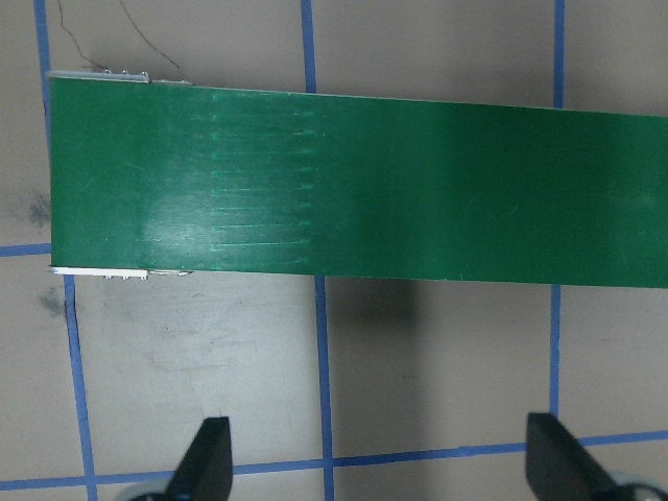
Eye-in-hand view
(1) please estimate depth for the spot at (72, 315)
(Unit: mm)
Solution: 469 mm
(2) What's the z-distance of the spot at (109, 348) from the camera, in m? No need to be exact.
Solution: 0.47 m
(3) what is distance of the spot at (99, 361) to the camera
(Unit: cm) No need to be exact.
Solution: 48 cm
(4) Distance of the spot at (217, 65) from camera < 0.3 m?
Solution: No
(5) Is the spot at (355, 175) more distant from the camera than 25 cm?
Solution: Yes
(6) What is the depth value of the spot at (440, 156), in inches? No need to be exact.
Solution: 16 in
